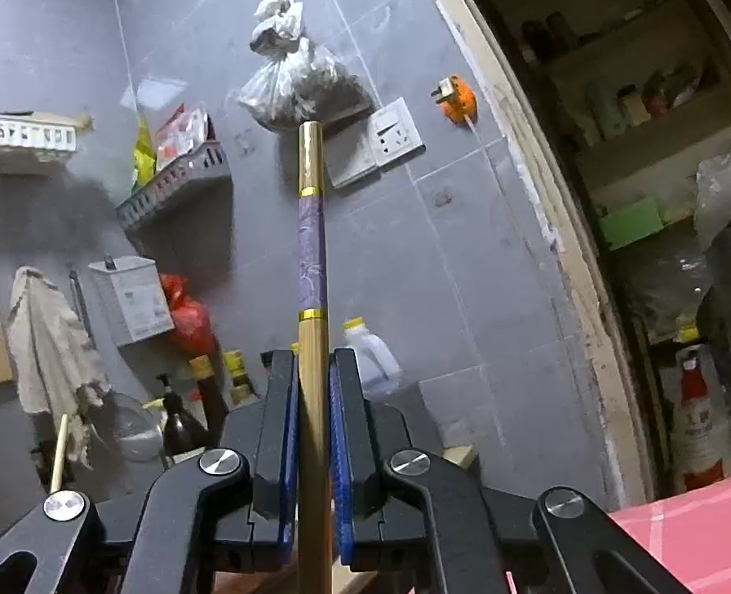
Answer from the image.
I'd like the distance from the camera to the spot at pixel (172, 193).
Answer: approx. 87.7 centimetres
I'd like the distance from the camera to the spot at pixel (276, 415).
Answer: approx. 9.6 centimetres
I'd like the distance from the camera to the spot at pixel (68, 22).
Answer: approx. 94.4 centimetres
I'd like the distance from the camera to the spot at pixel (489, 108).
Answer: approx. 68.7 centimetres
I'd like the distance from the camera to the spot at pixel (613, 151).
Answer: approx. 172.6 centimetres
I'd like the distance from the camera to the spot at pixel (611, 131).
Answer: approx. 170.4 centimetres
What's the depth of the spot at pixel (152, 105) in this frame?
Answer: approx. 104.1 centimetres
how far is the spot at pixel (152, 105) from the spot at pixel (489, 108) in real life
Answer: approx. 79.1 centimetres
